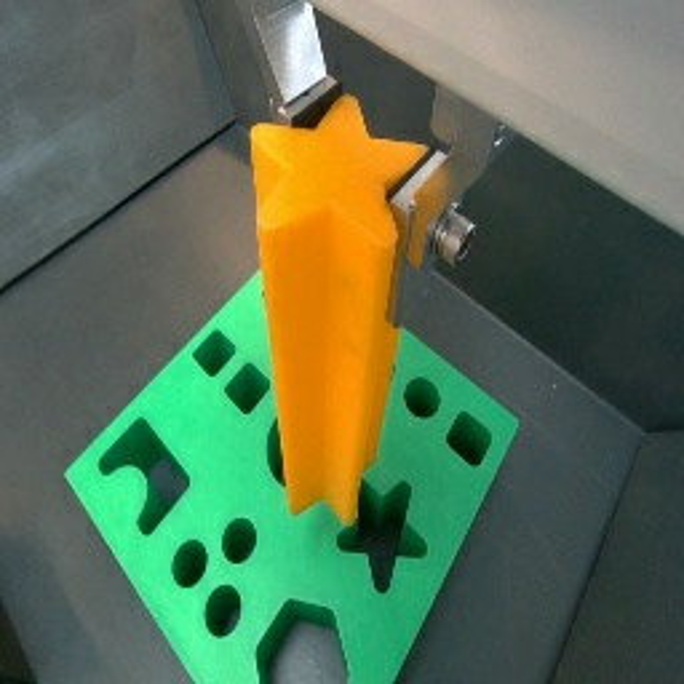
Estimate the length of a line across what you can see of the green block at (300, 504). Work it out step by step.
Physical span ≈ 22.9 cm
Edges: (151, 382), (428, 608)
Span in the image = √((428 - 151)² + (608 - 382)²) = 357 px
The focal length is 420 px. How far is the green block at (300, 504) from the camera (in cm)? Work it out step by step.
Depth = focal length × physical span / span in the image = 420 × 22.9 / 357 = 26.9 cm
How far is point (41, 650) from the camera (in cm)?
28.1
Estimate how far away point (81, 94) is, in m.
0.474
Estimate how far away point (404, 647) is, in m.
0.235
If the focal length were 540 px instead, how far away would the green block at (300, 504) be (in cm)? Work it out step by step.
Depth = focal length × physical span / span in the image = 540 × 22.9 / 357 = 34.6 cm
